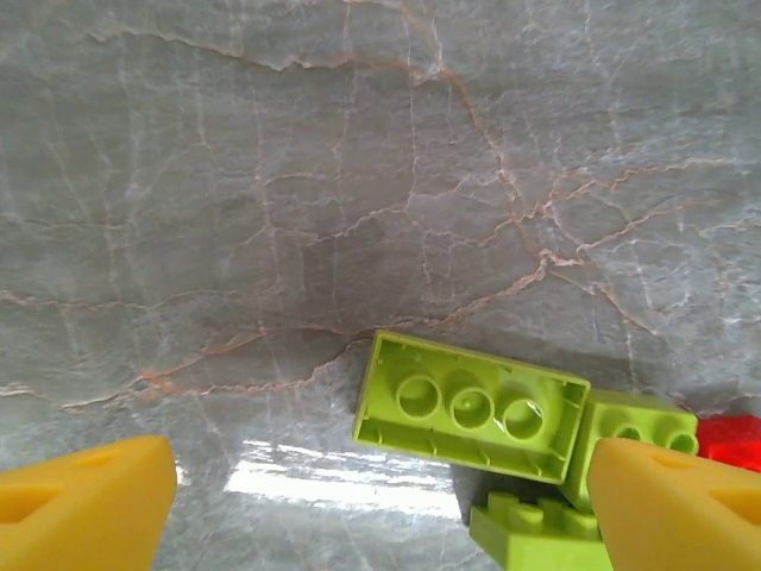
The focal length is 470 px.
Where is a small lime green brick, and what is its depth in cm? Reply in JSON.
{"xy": [440, 401], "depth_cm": 13.2}
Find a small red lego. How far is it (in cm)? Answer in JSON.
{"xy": [728, 439], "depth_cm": 14.0}
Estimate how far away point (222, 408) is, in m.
0.140
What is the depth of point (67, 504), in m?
0.065
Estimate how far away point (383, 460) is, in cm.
14.6
